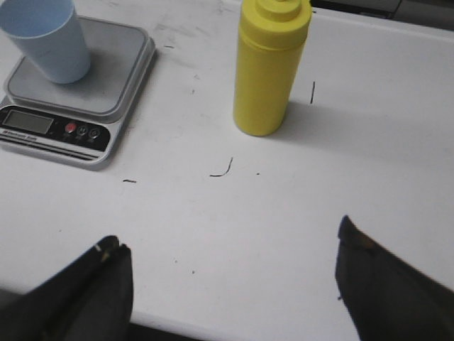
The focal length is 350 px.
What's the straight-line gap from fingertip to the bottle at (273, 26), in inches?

8.9 inches

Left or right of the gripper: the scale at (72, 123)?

left

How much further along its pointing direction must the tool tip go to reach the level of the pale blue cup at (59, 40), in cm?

26.9 centimeters

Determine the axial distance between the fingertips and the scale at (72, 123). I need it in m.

0.297 meters

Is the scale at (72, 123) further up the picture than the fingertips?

yes

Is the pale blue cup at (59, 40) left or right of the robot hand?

left

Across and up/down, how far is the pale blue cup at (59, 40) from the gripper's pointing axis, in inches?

6.6 inches left and 2.4 inches up

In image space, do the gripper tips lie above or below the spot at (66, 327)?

above

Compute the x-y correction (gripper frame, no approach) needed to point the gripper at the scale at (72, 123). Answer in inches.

7.2 inches left and 1.2 inches down

